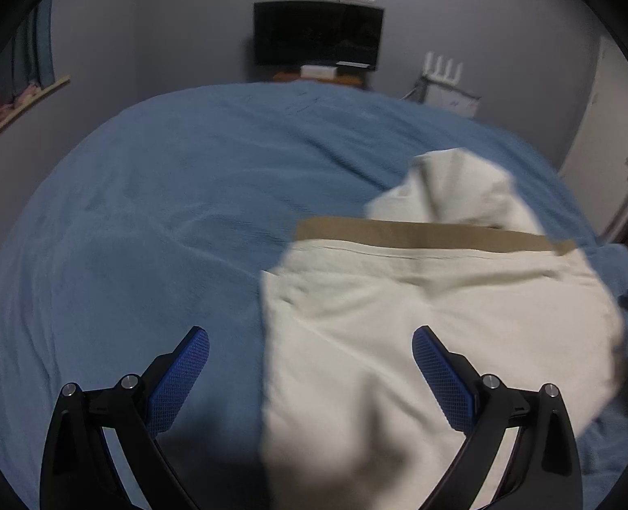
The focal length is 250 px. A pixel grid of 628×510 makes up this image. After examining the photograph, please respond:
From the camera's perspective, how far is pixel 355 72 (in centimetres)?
119.6

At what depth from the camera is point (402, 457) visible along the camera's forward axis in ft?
0.39

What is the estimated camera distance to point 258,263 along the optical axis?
0.825 feet

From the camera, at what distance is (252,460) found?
0.13 m

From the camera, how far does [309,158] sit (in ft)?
1.27

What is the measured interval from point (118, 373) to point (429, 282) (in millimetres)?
271

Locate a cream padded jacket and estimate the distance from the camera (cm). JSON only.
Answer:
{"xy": [433, 319], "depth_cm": 17.8}

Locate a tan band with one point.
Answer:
(425, 233)

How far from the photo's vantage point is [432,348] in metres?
0.09

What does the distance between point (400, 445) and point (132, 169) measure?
538 millimetres

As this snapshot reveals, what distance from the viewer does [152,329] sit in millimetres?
190

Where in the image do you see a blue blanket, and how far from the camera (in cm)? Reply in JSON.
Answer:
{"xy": [149, 205], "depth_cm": 29.4}

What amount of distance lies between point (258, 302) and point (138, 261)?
13.7 cm

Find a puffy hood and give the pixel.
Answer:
(458, 184)

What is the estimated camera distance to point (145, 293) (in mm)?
204

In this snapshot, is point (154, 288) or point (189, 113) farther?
point (189, 113)

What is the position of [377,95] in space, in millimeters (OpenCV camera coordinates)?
(204, -510, 661)

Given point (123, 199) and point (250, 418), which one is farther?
point (123, 199)

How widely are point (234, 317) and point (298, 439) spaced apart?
12.2 cm

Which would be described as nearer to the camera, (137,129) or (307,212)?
(307,212)

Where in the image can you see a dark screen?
[318, 34]

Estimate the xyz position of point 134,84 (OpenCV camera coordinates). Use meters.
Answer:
(-1.349, -1.312, 1.179)
